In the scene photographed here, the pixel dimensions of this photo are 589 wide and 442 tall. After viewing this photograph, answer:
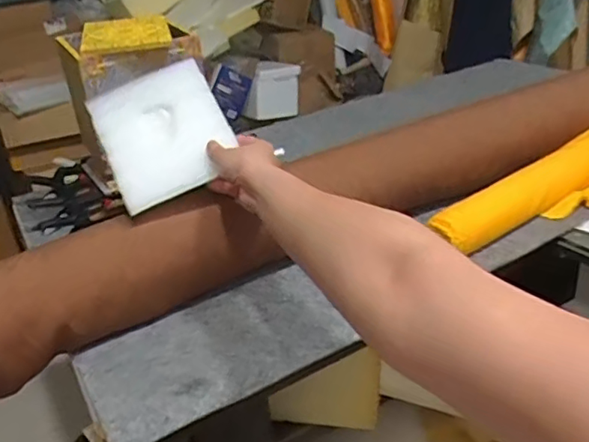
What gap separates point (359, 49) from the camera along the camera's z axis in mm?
2527

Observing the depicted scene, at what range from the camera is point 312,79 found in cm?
233.7

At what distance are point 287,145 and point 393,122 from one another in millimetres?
249

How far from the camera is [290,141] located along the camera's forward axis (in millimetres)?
1278

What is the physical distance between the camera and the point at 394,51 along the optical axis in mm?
2355

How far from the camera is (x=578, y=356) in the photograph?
26.1 centimetres

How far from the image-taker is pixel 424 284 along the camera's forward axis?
362 mm

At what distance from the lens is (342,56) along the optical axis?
2.491 m

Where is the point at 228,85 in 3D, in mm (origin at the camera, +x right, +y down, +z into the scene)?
(-238, -495, 2090)

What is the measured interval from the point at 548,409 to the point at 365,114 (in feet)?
3.445

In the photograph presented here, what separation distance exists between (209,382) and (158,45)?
0.492m

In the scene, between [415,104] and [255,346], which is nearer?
[255,346]

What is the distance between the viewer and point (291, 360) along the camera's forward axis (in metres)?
0.626

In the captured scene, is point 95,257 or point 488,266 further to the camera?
point 488,266

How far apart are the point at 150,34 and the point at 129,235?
0.352 meters

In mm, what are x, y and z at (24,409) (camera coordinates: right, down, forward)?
(-703, 491, 1496)

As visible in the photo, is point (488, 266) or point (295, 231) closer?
point (295, 231)

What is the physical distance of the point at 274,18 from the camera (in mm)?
2450

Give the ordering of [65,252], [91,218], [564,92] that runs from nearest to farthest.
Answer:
1. [65,252]
2. [91,218]
3. [564,92]

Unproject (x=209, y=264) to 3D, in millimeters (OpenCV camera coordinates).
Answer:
(-100, 52, 678)

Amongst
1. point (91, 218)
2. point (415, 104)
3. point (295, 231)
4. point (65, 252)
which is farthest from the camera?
point (415, 104)

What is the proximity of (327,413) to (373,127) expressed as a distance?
63.0 centimetres

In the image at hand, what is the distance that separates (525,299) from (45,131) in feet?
6.353
